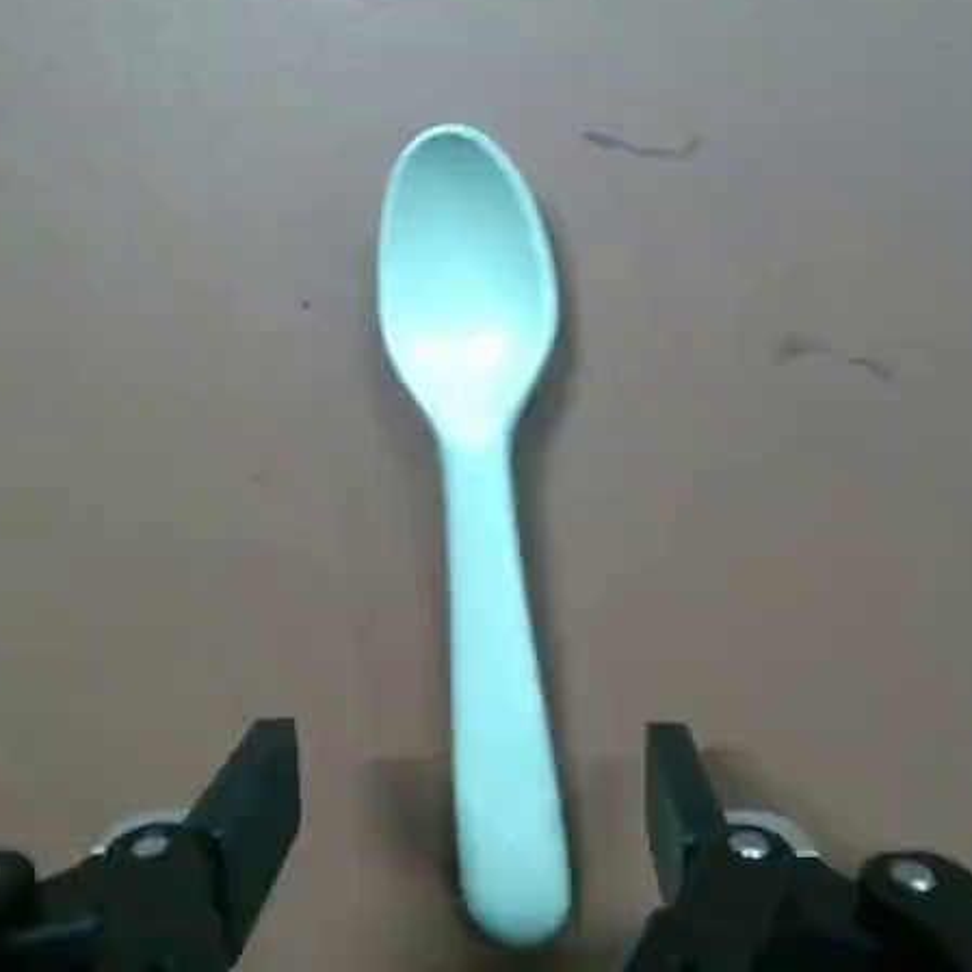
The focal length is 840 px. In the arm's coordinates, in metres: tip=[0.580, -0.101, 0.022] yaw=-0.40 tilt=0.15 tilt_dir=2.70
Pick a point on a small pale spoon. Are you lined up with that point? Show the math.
Small pale spoon: pixel (468, 429)
Spot straight below the gripper: (476, 749)
Gap right in the image ≈ -0.002 m
Gap up in the image ≈ 0.060 m
Image right, in the arm's axes = (cos(yaw), sin(yaw)) = (cos(-0.40), sin(-0.40)) = (0.921, -0.389)
Image up, in the arm's axes = (-sin(yaw), cos(yaw)) = (0.389, 0.921)
Move = gap right * image right + gap up * image up = -0.002 * (0.921, -0.389) + 0.060 * (0.389, 0.921) = (0.021, 0.056) m
Target = tip + move = (0.580, -0.101) + (0.021, 0.056) = (0.601, -0.045) m
Distance to move = sqrt(0.021^2 + 0.056^2) = 0.060 m
Lined up (within 0.02 m)? 0.060 >= 0.02, so no
